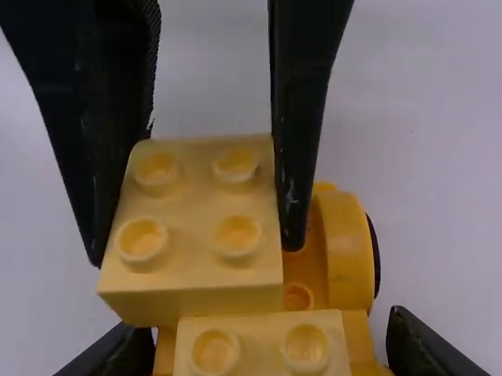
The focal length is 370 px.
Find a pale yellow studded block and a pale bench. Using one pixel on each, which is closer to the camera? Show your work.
Pale yellow studded block: pixel (263, 369), depth ~ 6.4 cm
Pale bench: pixel (475, 200), depth ~ 13.8 cm
Comparison: 6.4 < 13.8
Closer: pale yellow studded block
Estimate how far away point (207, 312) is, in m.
0.07
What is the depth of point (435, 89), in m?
0.18
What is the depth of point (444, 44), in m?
0.20
